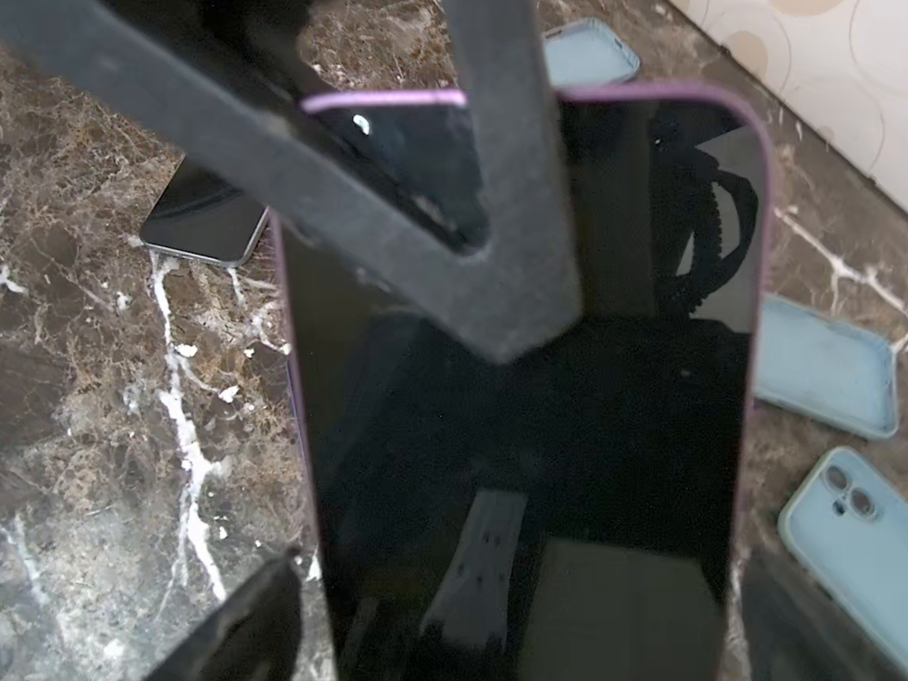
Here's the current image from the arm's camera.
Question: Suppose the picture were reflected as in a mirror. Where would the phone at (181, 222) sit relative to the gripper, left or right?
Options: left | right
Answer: right

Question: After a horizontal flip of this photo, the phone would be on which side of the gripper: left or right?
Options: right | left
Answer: right

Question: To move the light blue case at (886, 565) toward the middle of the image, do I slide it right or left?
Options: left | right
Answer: left

